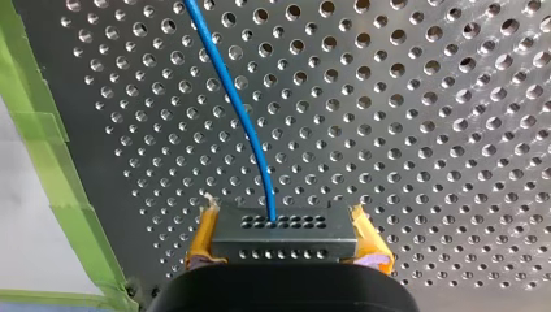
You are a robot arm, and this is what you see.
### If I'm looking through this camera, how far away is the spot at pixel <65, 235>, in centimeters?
38 centimeters

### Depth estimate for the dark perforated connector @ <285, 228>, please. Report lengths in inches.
5 inches

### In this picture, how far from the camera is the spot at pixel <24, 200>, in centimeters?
36 centimeters

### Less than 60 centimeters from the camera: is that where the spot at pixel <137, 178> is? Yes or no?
Yes

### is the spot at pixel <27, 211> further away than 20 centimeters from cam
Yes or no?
Yes

